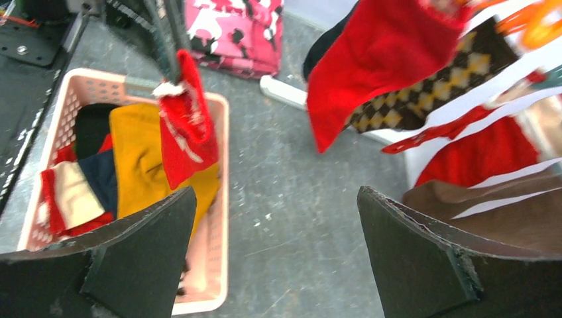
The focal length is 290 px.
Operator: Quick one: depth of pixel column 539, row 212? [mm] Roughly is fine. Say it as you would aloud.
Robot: Three hundred sixteen millimetres
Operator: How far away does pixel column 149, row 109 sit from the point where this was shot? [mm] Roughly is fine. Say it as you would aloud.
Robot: Four hundred twenty-three millimetres
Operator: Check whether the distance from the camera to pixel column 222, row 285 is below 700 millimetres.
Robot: Yes
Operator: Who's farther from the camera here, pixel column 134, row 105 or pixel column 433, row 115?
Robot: Pixel column 433, row 115
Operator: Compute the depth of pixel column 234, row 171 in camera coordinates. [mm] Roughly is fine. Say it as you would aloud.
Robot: Four hundred ninety-eight millimetres
